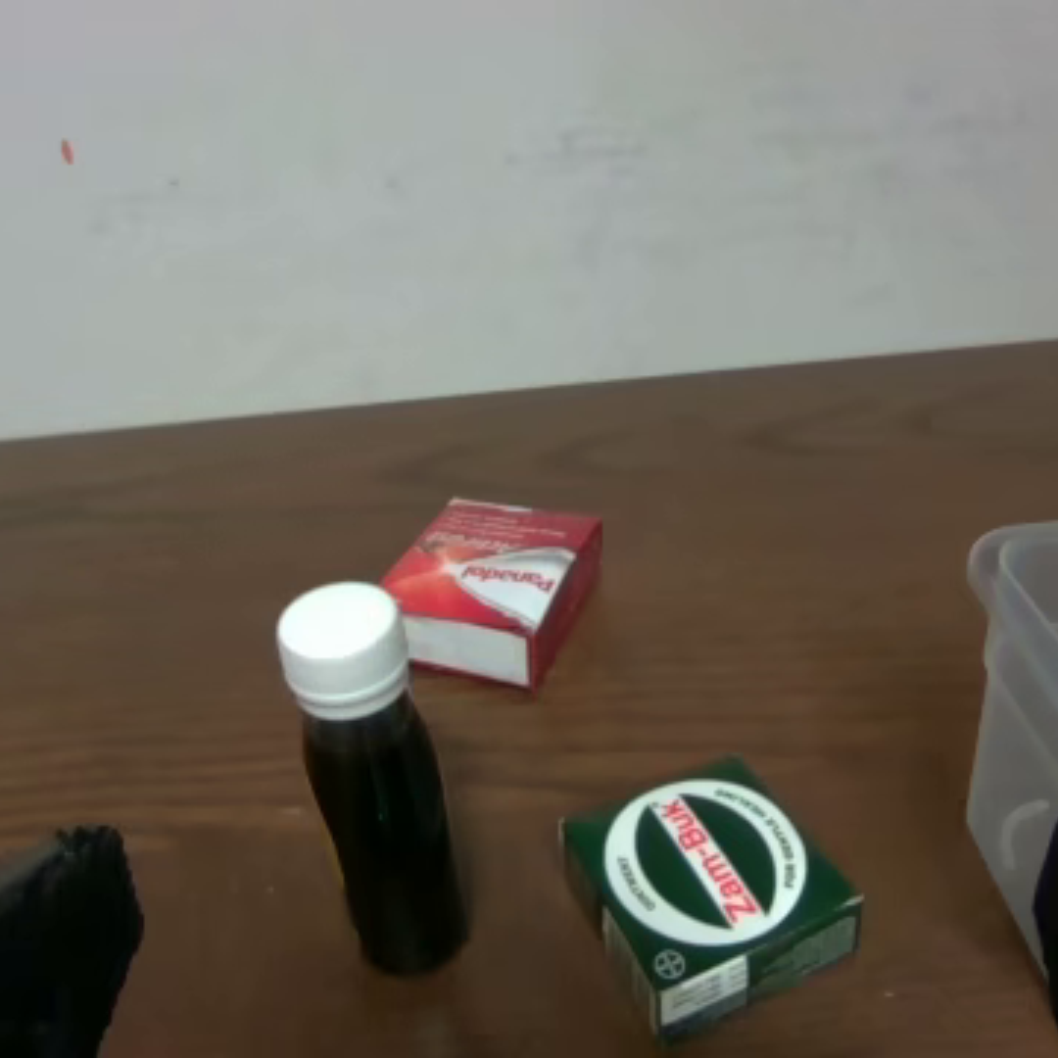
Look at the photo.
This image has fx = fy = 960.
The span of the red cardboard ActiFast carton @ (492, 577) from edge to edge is 8cm.
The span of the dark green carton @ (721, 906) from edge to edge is 6cm.
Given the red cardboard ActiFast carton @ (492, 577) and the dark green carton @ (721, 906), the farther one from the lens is the red cardboard ActiFast carton.
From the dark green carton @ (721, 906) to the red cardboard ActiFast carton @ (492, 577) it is 16cm.
